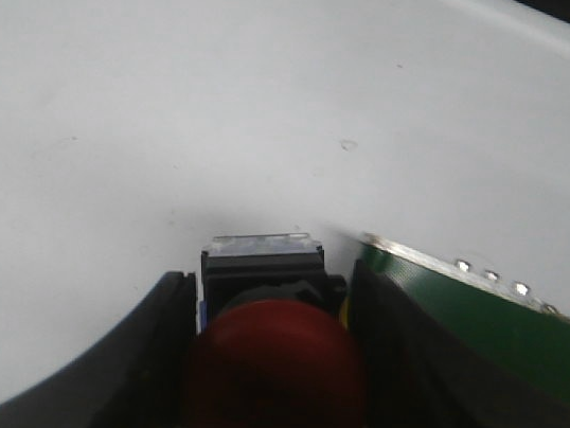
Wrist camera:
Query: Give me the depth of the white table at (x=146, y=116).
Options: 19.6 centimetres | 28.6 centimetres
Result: 28.6 centimetres
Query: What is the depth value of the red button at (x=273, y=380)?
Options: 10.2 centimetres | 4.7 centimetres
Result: 10.2 centimetres
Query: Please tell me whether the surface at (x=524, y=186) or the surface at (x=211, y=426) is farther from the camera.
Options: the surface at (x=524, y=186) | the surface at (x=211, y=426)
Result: the surface at (x=524, y=186)
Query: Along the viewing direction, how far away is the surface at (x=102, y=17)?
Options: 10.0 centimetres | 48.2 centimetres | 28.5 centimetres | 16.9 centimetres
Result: 28.5 centimetres
